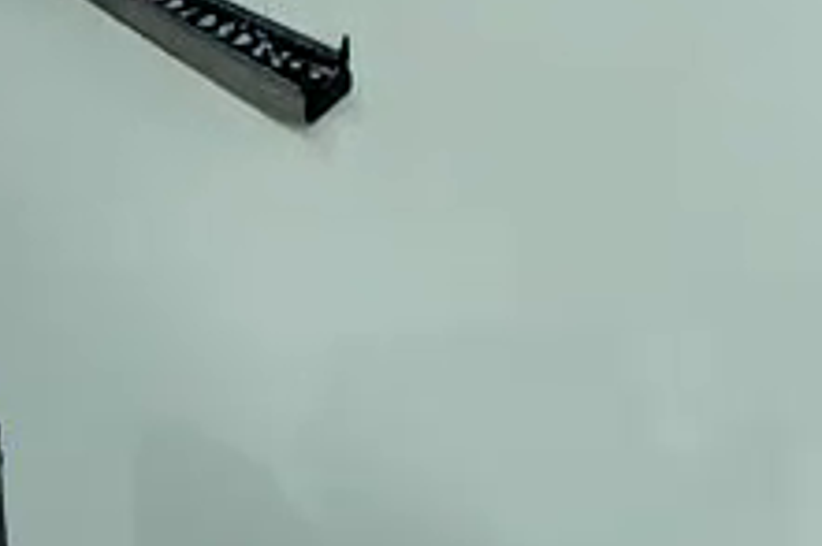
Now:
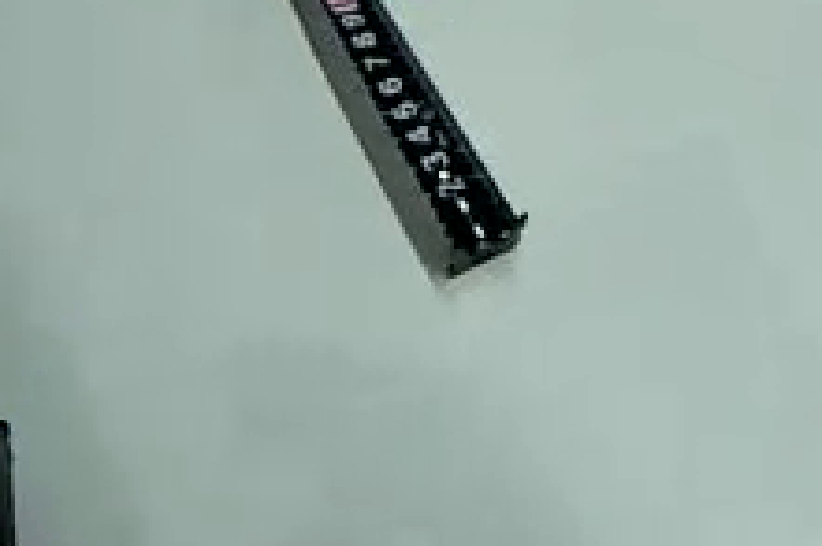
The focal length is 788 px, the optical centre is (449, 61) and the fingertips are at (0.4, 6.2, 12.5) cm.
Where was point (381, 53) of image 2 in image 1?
[190, 6]
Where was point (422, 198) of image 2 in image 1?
[267, 78]
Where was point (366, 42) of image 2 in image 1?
[176, 4]
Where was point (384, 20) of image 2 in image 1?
out of view
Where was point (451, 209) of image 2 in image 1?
[292, 72]
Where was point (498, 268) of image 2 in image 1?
[346, 106]
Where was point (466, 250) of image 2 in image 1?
[316, 103]
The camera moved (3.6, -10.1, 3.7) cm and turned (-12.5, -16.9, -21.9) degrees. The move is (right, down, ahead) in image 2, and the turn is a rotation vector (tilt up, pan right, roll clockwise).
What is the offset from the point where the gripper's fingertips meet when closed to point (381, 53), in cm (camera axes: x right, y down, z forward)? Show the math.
Same point in image 1: (190, 6)
Lens distortion: small
Corrected for the turn = (190, 6) rotated by (12.5, 16.9, 21.9) degrees = (492, -213)
Disparity in y = -213 - 53 = -266 px
Pixels from centre = -213 - 61 = -274 px
Depth = (focal length × move down - pixels from centre × move ahead) / disparity = (788 × (-10.1) - (-274) × 3.7) / (-266) = (-7958.8 - (-1013.8)) / (-266) = -6945 / (-266) = 26.1 cm
Right of the camera = (x - centre x) × depth / focal length = (381 - 449) × 26.1 / 788 = -2.3 cm
Down from the camera = (y - centre y) × depth / focal length = (53 - 61) × 26.1 / 788 = -0.3 cm
Offset = (right, down, depth) - fingertips = (-2.3, -0.3, 26.1) - (0.4, 6.2, 12.5) = (-2.7, -6.5, 13.6) cm
Would closing now pinch that exact spot? no
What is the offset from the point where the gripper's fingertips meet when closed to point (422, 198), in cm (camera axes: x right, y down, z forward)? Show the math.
Same point in image 1: (267, 78)
Lens distortion: small
Corrected for the turn = (267, 78) rotated by (12.5, 16.9, 21.9) degrees = (536, -117)
Disparity in y = -117 - 198 = -315 px
Pixels from centre = -117 - 61 = -178 px
Depth = (focal length × move down - pixels from centre × move ahead) / disparity = (788 × (-10.1) - (-178) × 3.7) / (-315) = (-7958.8 - (-658.6)) / (-315) = -7300.2 / (-315) = 23.2 cm
Right of the camera = (x - centre x) × depth / focal length = (422 - 449) × 23.2 / 788 = -0.8 cm
Down from the camera = (y - centre y) × depth / focal length = (198 - 61) × 23.2 / 788 = 4.0 cm
Offset = (right, down, depth) - fingertips = (-0.8, 4.0, 23.2) - (0.4, 6.2, 12.5) = (-1.2, -2.2, 10.7) cm
Would closing now pinch that exact spot? no
